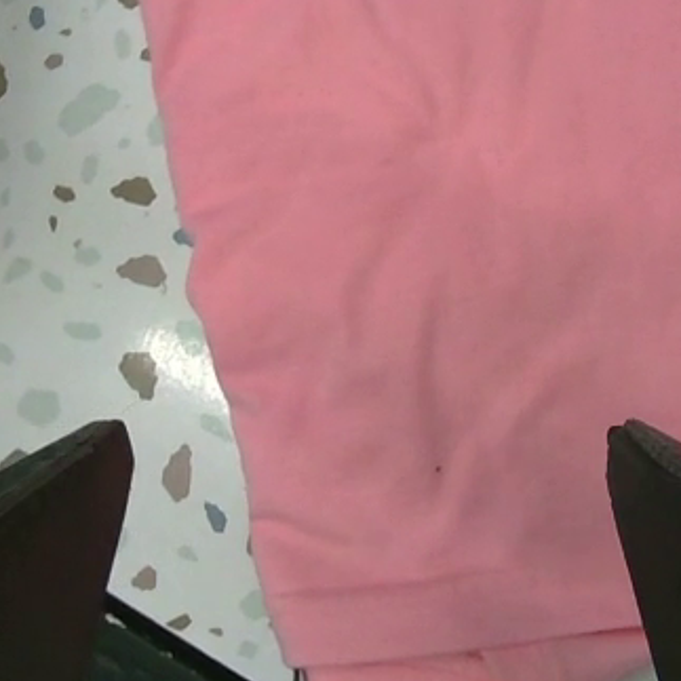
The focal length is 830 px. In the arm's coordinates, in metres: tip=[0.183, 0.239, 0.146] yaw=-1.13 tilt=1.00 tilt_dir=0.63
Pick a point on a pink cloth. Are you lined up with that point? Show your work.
Pink cloth: at (523, 241)
Spot straight below the gripper: (476, 428)
Gap right in the picture: about 0.016 m
Gap up in the picture: about 0.058 m
Picture right, in the arm's axes = (cos(yaw), sin(yaw)) = (cos(-1.13), sin(-1.13)) = (0.427, -0.904)
Picture up, in the arm's axes = (-sin(yaw), cos(yaw)) = (0.904, 0.427)
Move = gap right * picture right + gap up * picture up = 0.016 * (0.427, -0.904) + 0.058 * (0.904, 0.427) = (0.059, 0.010) m
Target = tip + move = (0.183, 0.239) + (0.059, 0.010) = (0.242, 0.249) m
Distance to move = sqrt(0.059^2 + 0.010^2) = 0.060 m
Lined up (within 0.02 m)? 0.060 >= 0.02, so no
